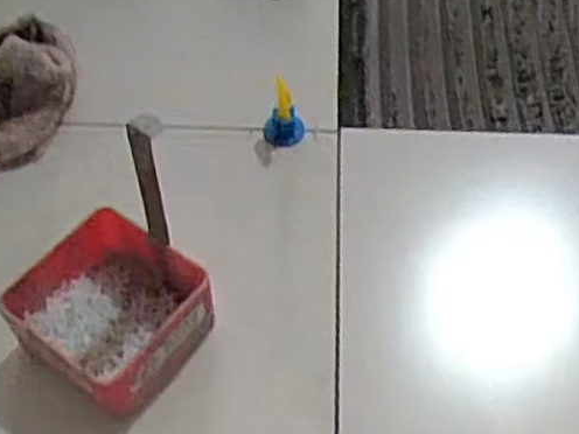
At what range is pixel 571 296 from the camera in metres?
0.74

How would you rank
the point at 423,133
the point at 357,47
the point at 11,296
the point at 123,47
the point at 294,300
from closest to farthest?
the point at 11,296 → the point at 294,300 → the point at 423,133 → the point at 357,47 → the point at 123,47

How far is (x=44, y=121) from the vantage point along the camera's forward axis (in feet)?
2.13

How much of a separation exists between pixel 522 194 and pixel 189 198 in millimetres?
286

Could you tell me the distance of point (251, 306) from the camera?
59.7cm

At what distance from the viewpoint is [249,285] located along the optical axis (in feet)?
1.98

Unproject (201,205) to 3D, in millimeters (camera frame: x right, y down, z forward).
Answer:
(-64, -8, 616)

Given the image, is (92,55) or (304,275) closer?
(304,275)

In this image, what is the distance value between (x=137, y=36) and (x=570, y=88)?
0.42 meters

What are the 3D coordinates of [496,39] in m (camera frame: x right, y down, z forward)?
(0.192, -0.165, 0.760)

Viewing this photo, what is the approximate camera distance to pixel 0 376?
1.809ft

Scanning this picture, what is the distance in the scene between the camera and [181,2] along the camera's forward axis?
819mm

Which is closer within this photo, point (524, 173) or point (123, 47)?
point (524, 173)

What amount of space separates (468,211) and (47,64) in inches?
14.23

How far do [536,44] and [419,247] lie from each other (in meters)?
0.22

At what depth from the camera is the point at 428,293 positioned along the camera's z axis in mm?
750

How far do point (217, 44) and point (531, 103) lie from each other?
320 millimetres

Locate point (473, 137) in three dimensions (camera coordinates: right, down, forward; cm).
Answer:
(15.1, -6.6, 67.6)

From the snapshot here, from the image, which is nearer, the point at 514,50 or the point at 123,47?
the point at 514,50

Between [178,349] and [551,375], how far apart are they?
39.0 cm

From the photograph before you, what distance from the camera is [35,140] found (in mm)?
645

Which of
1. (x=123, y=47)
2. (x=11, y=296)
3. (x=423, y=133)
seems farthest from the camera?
(x=123, y=47)

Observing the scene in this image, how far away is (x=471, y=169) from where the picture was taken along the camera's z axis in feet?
2.27
